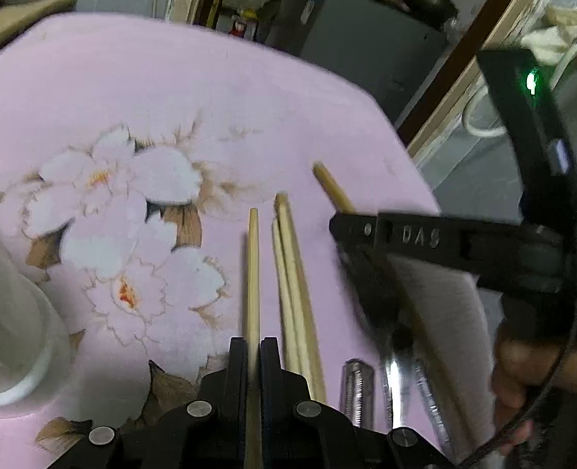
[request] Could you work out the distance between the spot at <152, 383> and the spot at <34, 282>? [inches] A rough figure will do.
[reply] About 3 inches.
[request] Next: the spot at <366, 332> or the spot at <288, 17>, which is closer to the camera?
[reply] The spot at <366, 332>.
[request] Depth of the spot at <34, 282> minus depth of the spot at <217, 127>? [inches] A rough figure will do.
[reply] About -4 inches.
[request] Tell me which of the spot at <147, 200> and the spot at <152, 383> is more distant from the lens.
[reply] The spot at <147, 200>.
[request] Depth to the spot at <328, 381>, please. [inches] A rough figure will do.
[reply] About 5 inches.
